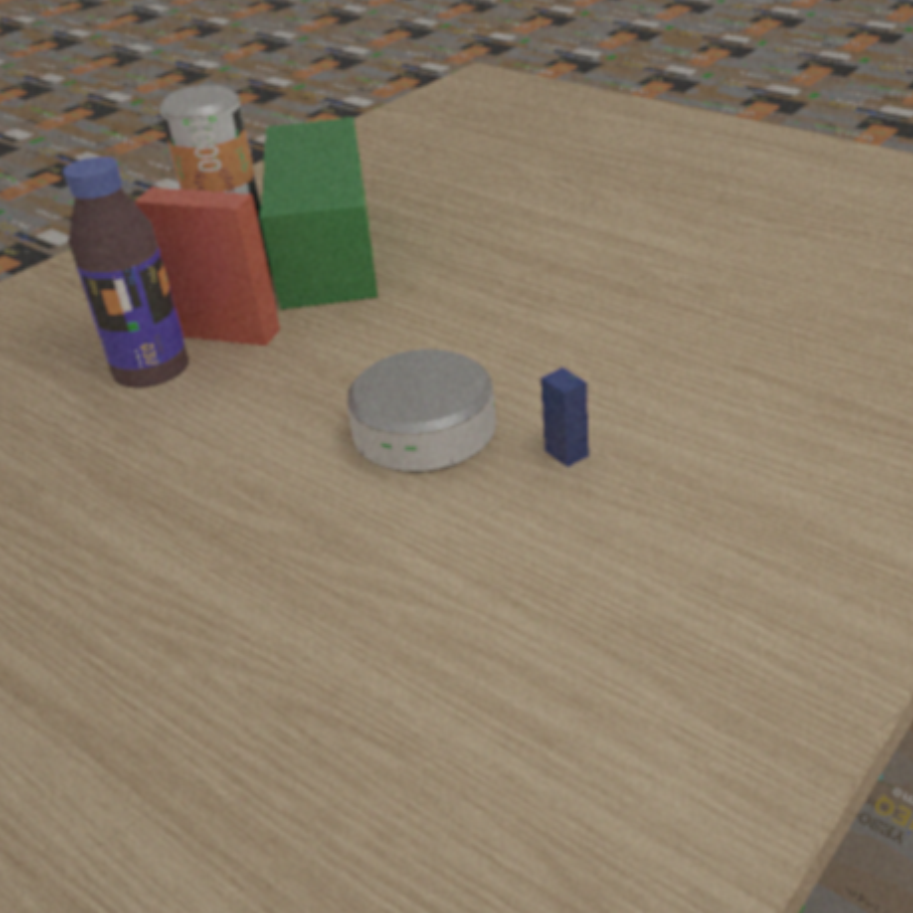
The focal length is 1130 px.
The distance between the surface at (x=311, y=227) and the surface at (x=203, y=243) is 77 mm.
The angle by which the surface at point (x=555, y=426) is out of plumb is 0 degrees.
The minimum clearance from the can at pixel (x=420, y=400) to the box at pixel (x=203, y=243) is 115 mm.
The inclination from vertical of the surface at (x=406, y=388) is 90 degrees.
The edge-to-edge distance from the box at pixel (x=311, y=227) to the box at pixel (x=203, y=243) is 25 mm.
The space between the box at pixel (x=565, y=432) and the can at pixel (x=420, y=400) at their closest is 32 mm.
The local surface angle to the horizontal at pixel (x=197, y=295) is 90 degrees.
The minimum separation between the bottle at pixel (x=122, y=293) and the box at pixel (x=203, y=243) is 13 mm.
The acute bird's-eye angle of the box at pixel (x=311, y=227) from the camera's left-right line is 83 degrees.
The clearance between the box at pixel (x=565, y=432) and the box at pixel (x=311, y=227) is 222 mm.
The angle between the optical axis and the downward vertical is 53 degrees.
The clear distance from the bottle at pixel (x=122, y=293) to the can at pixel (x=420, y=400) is 141 mm.
